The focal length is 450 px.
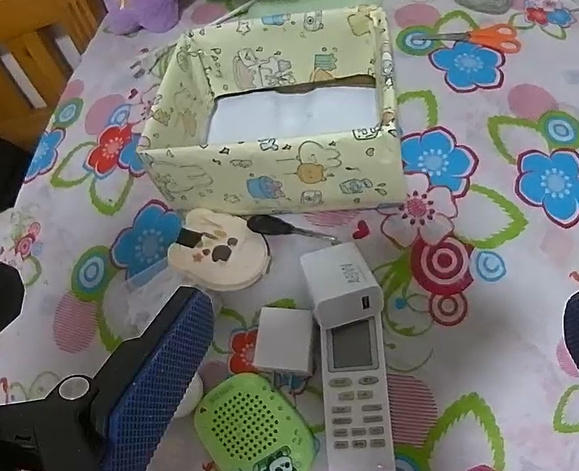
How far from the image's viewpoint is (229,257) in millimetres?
354

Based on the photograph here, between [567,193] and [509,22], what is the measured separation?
0.253 meters

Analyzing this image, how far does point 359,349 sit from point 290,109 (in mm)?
246

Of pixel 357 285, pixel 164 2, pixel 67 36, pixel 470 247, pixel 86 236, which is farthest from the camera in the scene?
pixel 67 36

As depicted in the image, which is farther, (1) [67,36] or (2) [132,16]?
(1) [67,36]

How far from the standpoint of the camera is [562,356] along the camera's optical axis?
278 millimetres

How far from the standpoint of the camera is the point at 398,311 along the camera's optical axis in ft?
1.076

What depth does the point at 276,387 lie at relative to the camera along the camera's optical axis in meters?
0.319

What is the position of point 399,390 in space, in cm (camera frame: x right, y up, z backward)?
(7.3, -11.2, -30.1)

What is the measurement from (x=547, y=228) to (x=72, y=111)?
1.830 feet

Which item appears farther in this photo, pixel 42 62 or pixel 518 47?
pixel 42 62

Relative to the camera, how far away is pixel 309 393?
1.033ft

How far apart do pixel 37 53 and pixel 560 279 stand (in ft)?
2.833

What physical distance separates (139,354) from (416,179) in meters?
0.326

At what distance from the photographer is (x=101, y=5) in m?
0.627

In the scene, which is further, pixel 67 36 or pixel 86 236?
pixel 67 36

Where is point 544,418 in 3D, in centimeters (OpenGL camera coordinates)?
(17.0, -13.7, -26.3)

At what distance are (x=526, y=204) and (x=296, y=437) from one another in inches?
10.28

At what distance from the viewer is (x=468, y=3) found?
1.526ft

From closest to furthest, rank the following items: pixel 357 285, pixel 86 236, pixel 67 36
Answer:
pixel 357 285
pixel 86 236
pixel 67 36

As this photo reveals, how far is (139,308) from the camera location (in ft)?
1.177

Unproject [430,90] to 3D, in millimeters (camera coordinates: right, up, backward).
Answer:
(140, 145, -420)

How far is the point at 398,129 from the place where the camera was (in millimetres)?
294
